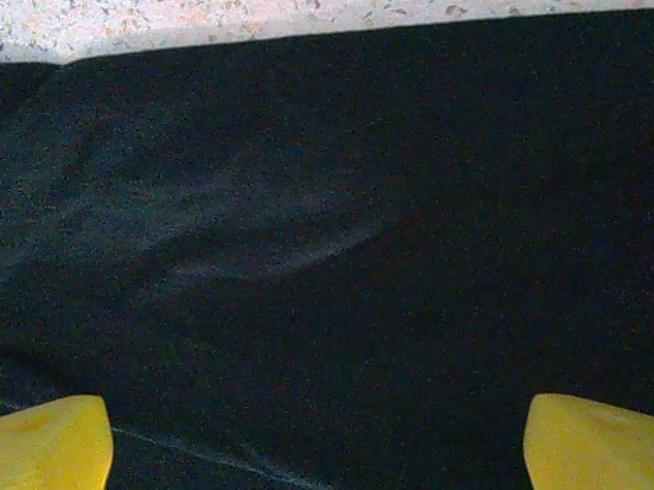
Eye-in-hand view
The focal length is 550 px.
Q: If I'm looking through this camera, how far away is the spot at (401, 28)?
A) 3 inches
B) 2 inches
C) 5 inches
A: C
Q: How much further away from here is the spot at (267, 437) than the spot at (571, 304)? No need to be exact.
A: 2 inches
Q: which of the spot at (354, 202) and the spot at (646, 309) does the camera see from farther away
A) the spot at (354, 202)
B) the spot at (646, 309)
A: A
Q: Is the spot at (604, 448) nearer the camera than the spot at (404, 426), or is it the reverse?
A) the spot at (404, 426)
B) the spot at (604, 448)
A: B
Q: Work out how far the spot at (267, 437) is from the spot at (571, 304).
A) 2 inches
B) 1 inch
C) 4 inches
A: C
